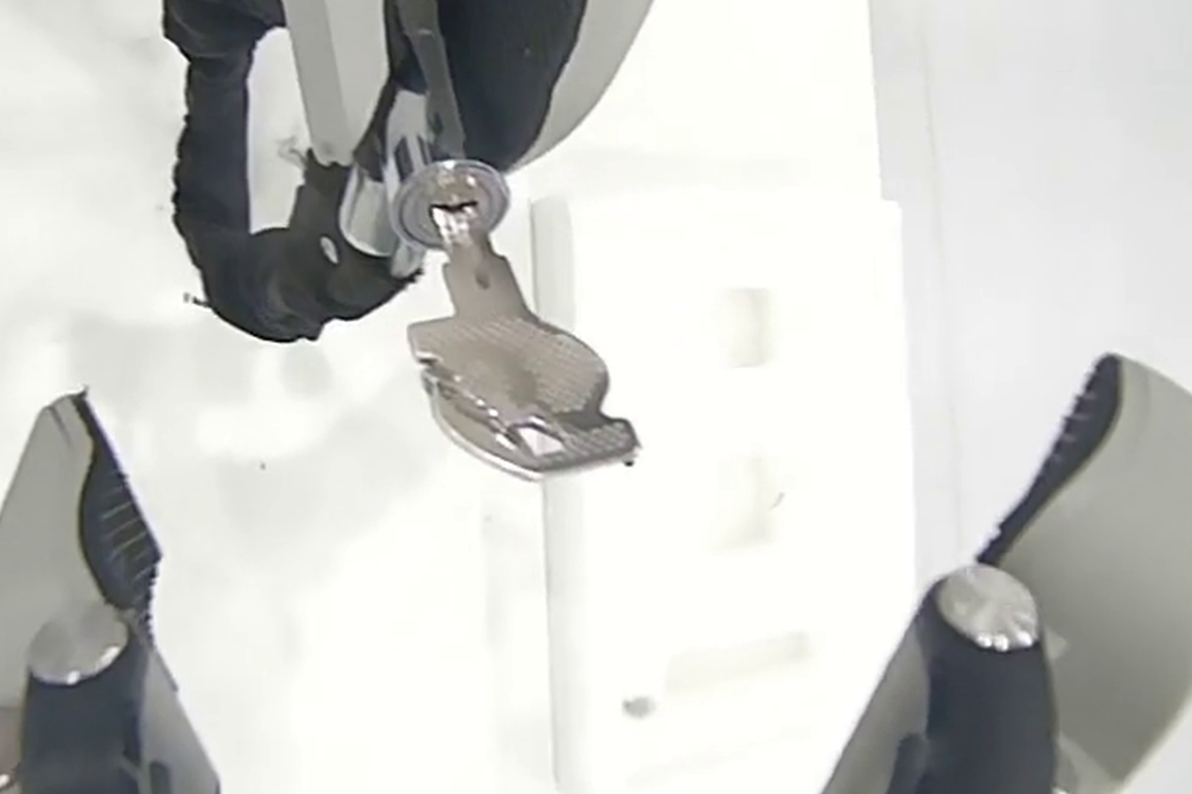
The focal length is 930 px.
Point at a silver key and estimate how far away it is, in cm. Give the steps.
Location: (520, 394)
Opposite edges: (435, 414), (547, 324)
Apparent size = sqrt((547 - 435)**2 + (414 - 324)**2) = 144 px
True size ~ 2.0 cm
Depth = focal length * true size / apparent size = 930 * 2.0 / 144 = 12.9 cm
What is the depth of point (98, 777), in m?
0.075
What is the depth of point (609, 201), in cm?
44.9
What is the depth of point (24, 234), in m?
0.381
